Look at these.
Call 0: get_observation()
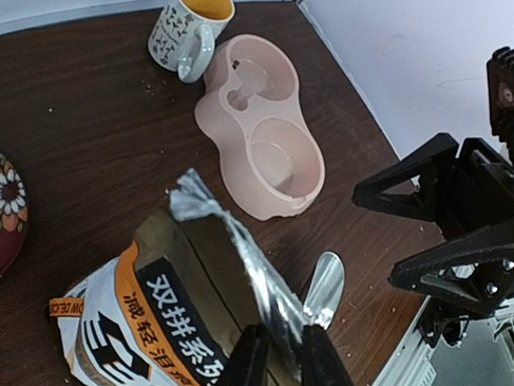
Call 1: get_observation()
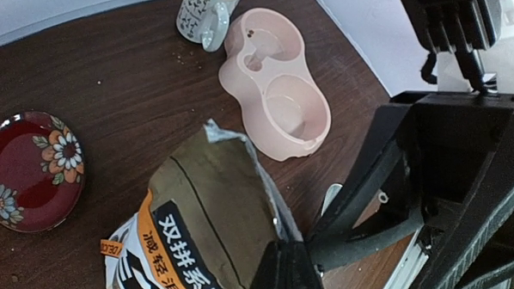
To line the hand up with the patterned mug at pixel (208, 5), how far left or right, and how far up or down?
11.8 centimetres left, then 5.4 centimetres up
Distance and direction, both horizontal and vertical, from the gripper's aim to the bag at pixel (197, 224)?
3.4 centimetres left, then 0.2 centimetres up
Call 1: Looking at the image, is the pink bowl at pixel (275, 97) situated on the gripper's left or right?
left
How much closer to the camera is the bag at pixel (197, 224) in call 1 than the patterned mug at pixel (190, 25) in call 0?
31.9 centimetres
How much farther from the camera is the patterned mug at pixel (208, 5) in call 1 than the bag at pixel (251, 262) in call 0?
32.7 centimetres
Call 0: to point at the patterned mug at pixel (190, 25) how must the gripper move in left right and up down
12.0 centimetres left, then 6.4 centimetres up
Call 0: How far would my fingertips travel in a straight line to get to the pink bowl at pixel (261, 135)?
44.5 centimetres
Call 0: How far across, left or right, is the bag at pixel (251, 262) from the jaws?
0.9 centimetres left
